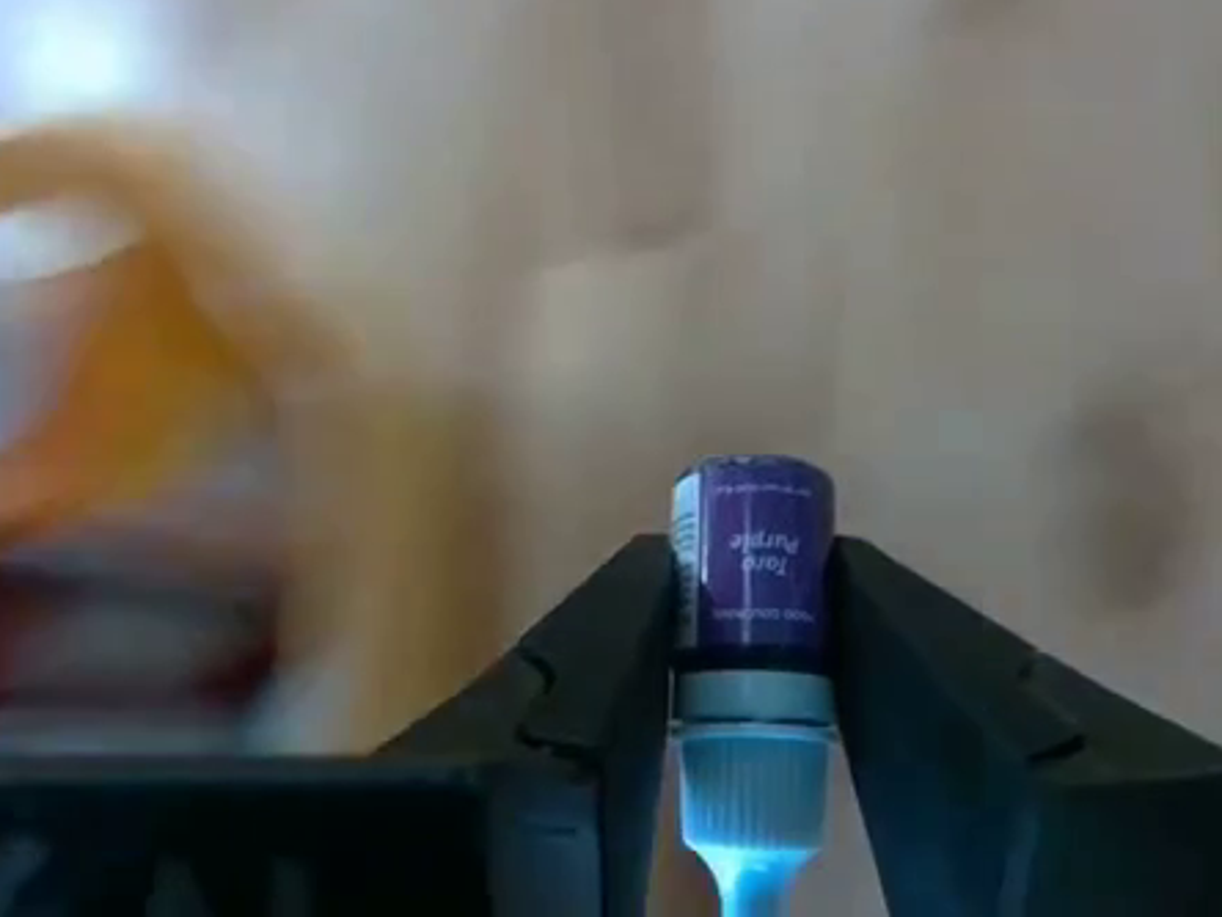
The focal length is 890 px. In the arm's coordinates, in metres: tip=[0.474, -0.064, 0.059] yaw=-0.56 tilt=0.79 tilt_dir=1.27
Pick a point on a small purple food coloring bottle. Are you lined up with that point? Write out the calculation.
Small purple food coloring bottle: at (752, 546)
Going straight down, the gripper lands at: (762, 584)
Error right in the picture ≈ 0.002 m
Error up in the picture ≈ 0.000 m
Picture right, in the arm's axes = (cos(yaw), sin(yaw)) = (cos(-0.56), sin(-0.56)) = (0.847, -0.531)
Picture up, in the arm's axes = (-sin(yaw), cos(yaw)) = (0.531, 0.847)
Move = error right × picture right + error up × picture up = 0.002 × (0.847, -0.531) + 0.000 × (0.531, 0.847) = (0.002, -0.001) m
New position = tip + move = (0.474, -0.064) + (0.002, -0.001) = (0.476, -0.065) m
Length of the move = √(0.002² + (-0.001)²) = 0.002 m
Lined up (within 0.02 m)? 0.002 < 0.02, so yes
